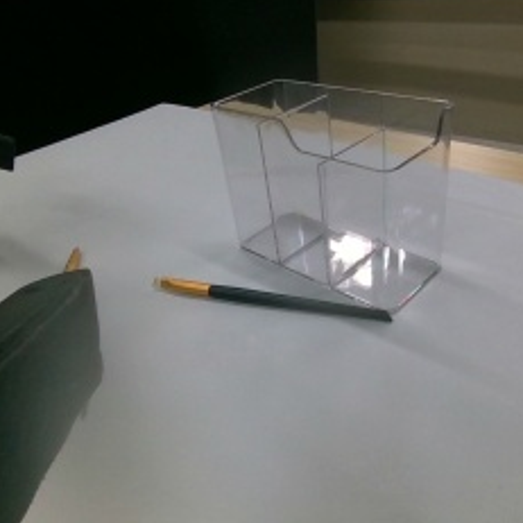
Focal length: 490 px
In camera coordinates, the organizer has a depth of 23cm.
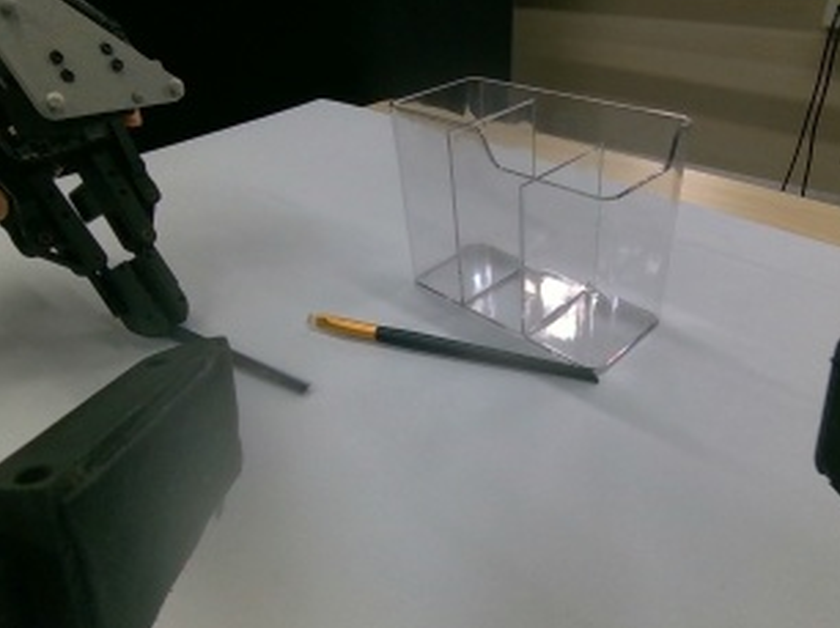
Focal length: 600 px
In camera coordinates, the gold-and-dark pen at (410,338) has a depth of 29cm.
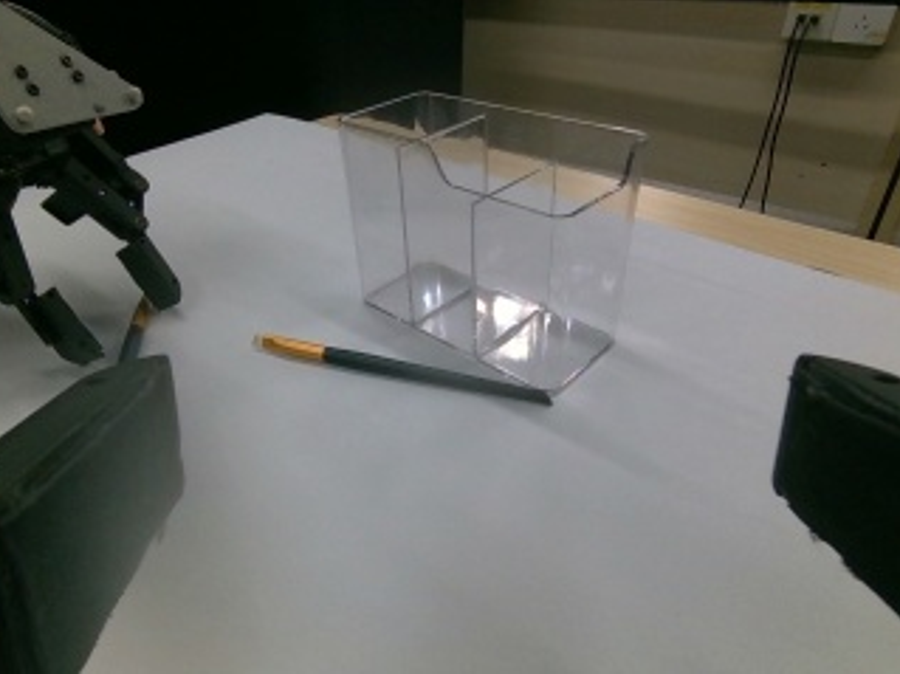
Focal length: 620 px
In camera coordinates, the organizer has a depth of 26cm.
